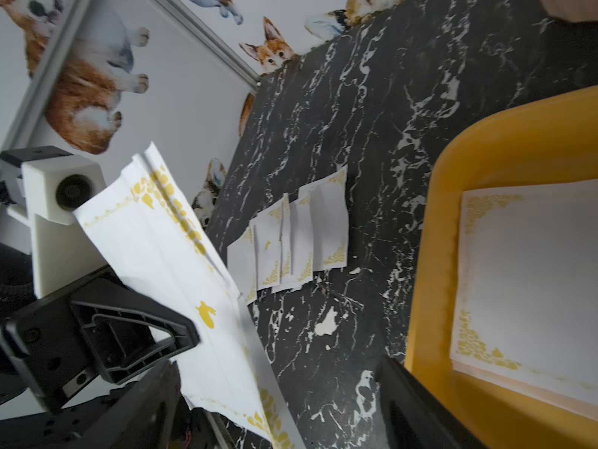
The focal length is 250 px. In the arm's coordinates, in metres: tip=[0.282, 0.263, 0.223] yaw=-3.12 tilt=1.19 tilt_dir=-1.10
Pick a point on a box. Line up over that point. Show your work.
Box: pixel (512, 156)
Going straight down, the gripper lands at: (444, 380)
Error right in the image ≈ 0.098 m
Error up in the image ≈ 0.156 m
Image right, in the arm's axes = (cos(yaw), sin(yaw)) = (cos(-3.12), sin(-3.12)) = (-1.000, -0.022)
Image up, in the arm's axes = (-sin(yaw), cos(yaw)) = (0.022, -1.000)
Move = error right * image right + error up * image up = 0.098 * (-1.000, -0.022) + 0.156 * (0.022, -1.000) = (-0.095, -0.158) m
New position = tip + move = (0.282, 0.263) + (-0.095, -0.158) = (0.187, 0.105) m
Distance to move = sqrt((-0.095)^2 + (-0.158)^2) = 0.184 m
Already lined up (within 0.02 m)? 0.184 >= 0.02, so no
